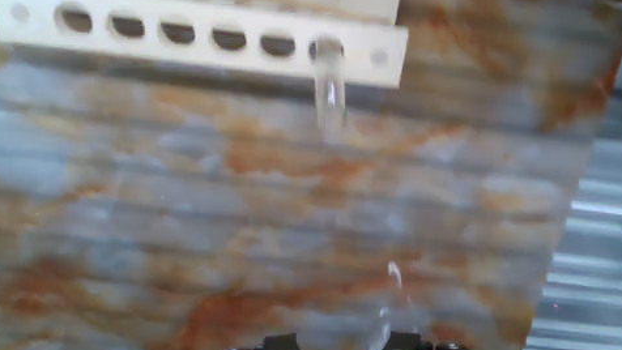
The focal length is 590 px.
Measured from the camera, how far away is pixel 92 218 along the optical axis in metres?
0.52

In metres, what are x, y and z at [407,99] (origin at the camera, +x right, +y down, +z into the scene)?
(0.074, -0.058, 0.454)

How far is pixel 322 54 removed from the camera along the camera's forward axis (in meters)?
0.36

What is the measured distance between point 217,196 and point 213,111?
0.252ft

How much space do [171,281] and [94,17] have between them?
0.27 m

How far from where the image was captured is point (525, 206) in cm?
49.7

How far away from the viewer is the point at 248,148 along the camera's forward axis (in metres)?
0.48

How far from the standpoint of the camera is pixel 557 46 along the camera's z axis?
0.43 metres

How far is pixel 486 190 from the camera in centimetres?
48.9

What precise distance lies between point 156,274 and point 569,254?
14.70 inches

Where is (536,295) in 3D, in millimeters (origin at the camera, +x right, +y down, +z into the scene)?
(212, 114, 543)

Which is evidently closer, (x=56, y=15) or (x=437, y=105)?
(x=56, y=15)

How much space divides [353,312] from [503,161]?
7.97 inches

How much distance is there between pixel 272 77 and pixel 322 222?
136 millimetres

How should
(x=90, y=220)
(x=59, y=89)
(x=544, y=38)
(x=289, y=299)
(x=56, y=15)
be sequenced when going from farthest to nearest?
(x=289, y=299)
(x=90, y=220)
(x=59, y=89)
(x=544, y=38)
(x=56, y=15)

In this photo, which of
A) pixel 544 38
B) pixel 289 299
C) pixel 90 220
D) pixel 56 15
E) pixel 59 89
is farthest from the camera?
pixel 289 299

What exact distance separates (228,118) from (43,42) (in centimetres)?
14.6

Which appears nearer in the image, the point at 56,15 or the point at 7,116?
the point at 56,15

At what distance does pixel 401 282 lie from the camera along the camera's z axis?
1.769 feet

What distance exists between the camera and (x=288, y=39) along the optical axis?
0.36 metres

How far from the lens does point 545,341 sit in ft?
1.87

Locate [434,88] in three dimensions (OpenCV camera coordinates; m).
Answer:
(0.095, -0.067, 0.448)

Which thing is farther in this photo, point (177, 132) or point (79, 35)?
point (177, 132)
